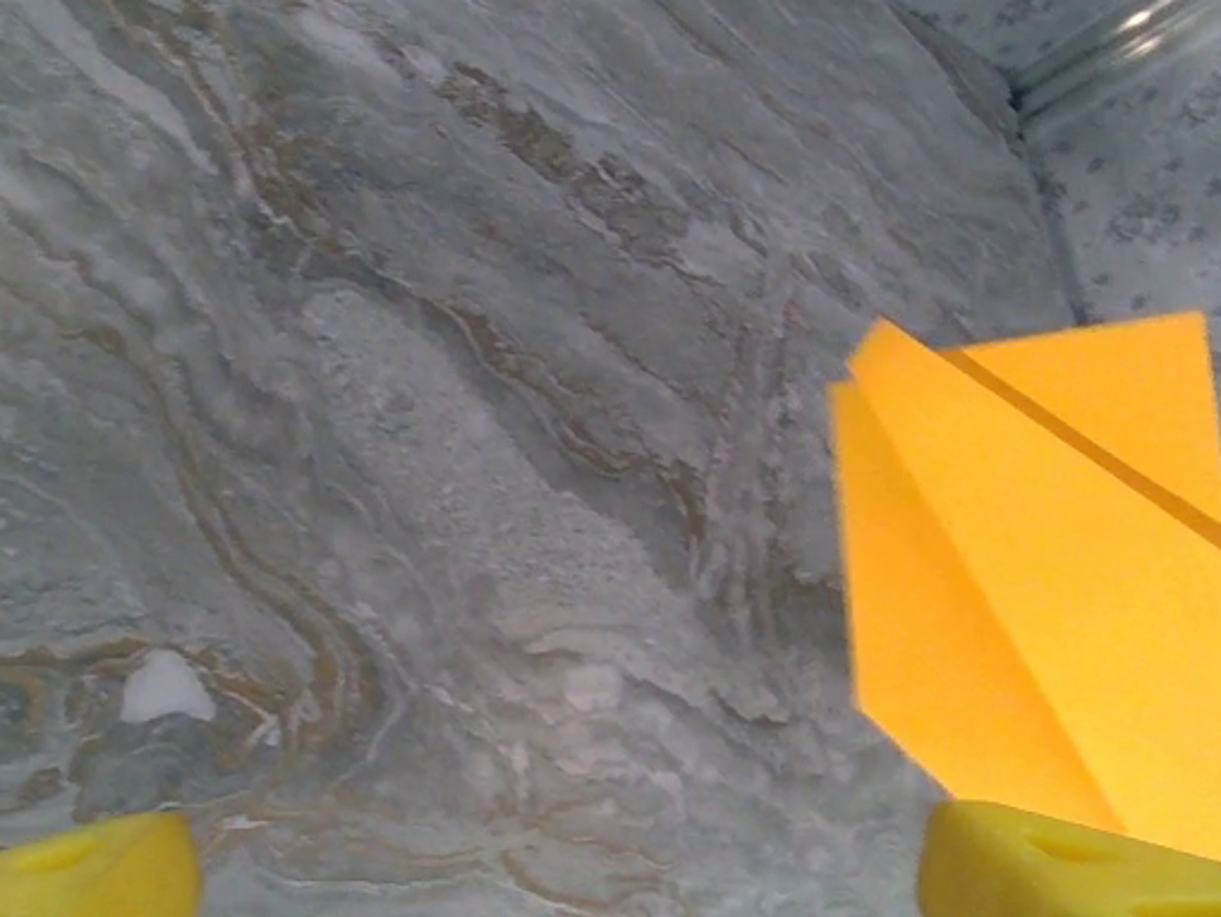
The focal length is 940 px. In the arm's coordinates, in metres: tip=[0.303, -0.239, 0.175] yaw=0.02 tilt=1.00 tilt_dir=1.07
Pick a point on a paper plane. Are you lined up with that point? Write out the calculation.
Paper plane: pixel (1049, 647)
Where the gripper would land if it went straight down: (121, 867)
Gap right in the picture ≈ 0.182 m
Gap up in the picture ≈ 0.051 m
Picture right, in the arm's axes = (cos(yaw), sin(yaw)) = (cos(0.02), sin(0.02)) = (1.000, 0.020)
Picture up, in the arm's axes = (-sin(yaw), cos(yaw)) = (-0.020, 1.000)
Move = gap right × picture right + gap up × picture up = 0.182 × (1.000, 0.020) + 0.051 × (-0.020, 1.000) = (0.181, 0.055) m
Goal = tip + move = (0.303, -0.239) + (0.181, 0.055) = (0.484, -0.184) m
Distance to move = √(0.181² + 0.055²) = 0.189 m
Lined up (within 0.02 m)? 0.189 ≥ 0.02, so no
